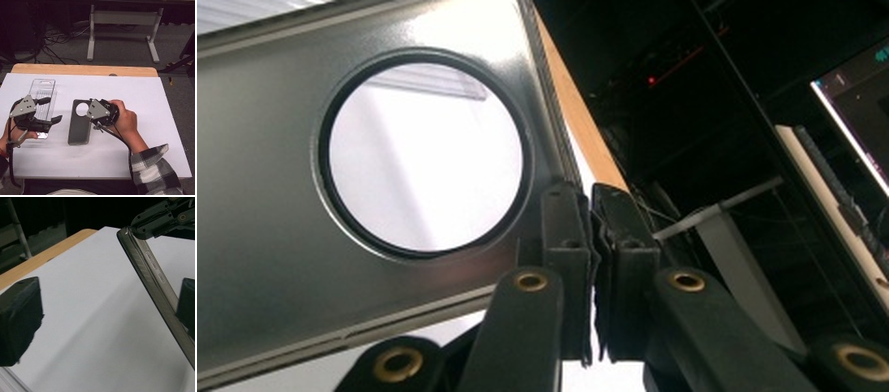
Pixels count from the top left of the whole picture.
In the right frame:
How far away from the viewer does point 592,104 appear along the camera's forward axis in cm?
171.4

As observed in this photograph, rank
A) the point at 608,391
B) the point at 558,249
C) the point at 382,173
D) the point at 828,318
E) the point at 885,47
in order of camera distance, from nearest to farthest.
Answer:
1. the point at 558,249
2. the point at 382,173
3. the point at 608,391
4. the point at 885,47
5. the point at 828,318

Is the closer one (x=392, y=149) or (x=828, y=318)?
(x=392, y=149)

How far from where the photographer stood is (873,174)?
128.1 centimetres

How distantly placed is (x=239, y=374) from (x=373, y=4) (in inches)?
4.90

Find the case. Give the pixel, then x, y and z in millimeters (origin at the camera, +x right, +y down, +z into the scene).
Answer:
[254,211], at (-82, 4, 115)

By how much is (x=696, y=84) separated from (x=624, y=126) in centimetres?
38.4

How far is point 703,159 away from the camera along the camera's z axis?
182.5 cm

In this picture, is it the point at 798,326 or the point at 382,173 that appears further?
the point at 798,326

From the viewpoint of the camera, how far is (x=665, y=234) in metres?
1.693

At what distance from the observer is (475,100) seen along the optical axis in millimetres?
355

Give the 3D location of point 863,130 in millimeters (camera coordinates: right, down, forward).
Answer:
(1033, -213, 1282)

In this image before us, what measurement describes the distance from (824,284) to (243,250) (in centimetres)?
189.2

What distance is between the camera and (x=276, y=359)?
0.132 meters

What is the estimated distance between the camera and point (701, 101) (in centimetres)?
168.4

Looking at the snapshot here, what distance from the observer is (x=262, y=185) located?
11.3cm

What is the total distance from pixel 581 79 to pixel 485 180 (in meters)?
1.377

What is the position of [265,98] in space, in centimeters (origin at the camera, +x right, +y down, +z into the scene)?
(-7.4, -2.6, 10.7)
